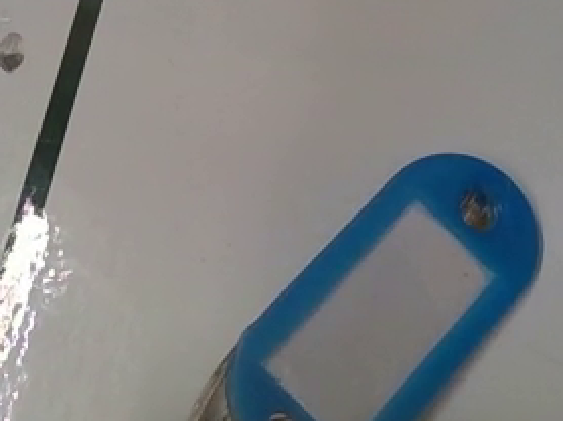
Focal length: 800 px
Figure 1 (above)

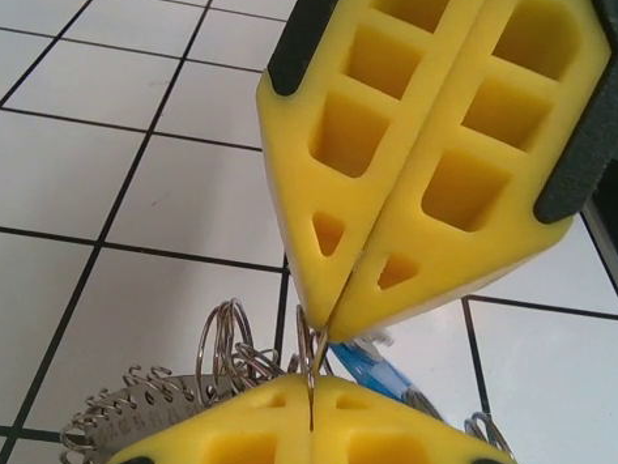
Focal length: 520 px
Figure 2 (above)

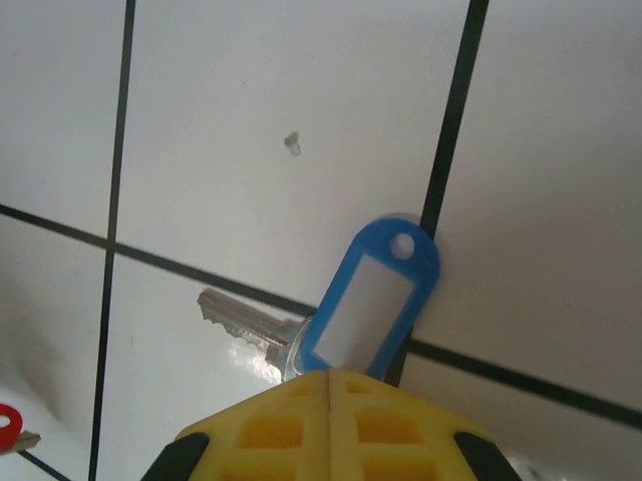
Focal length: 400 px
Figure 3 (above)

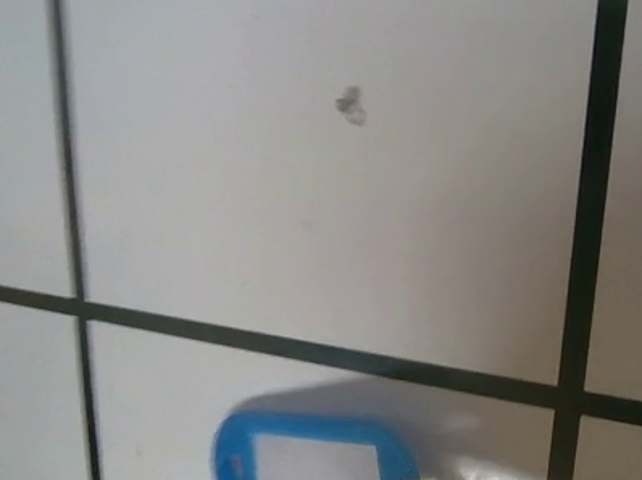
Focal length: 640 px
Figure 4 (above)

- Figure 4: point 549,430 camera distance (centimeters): 9
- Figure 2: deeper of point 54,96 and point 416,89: point 54,96
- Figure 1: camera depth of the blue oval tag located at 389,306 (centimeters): 11
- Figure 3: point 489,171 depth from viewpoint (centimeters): 9
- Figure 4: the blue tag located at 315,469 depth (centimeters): 12
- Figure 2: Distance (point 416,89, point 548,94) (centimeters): 2
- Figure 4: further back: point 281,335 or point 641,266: point 281,335
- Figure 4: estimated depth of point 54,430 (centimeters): 15
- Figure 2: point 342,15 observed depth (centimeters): 8
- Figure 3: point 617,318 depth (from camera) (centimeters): 8
